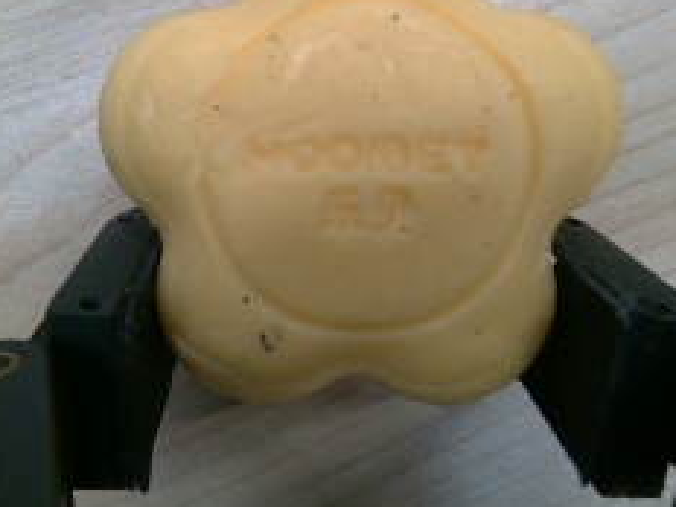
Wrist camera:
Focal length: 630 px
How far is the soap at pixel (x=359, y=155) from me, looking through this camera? 6.4 centimeters
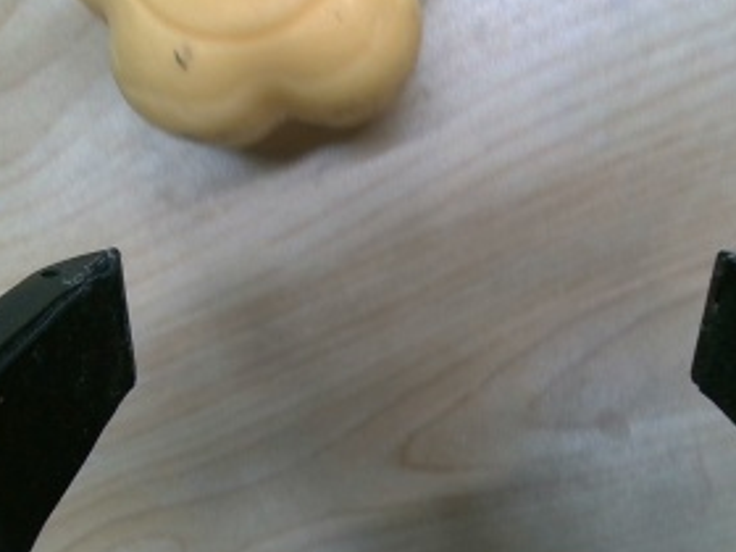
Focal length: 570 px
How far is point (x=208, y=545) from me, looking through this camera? 13.2 centimeters
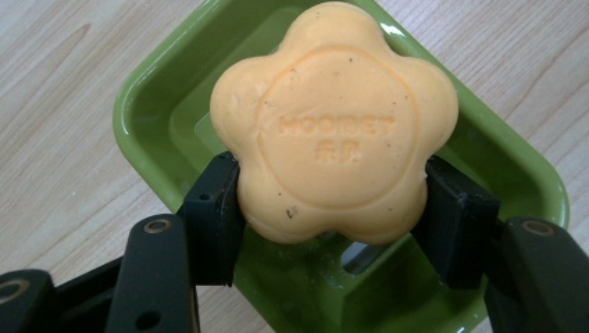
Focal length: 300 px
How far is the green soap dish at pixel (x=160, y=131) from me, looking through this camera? 10.7 centimeters
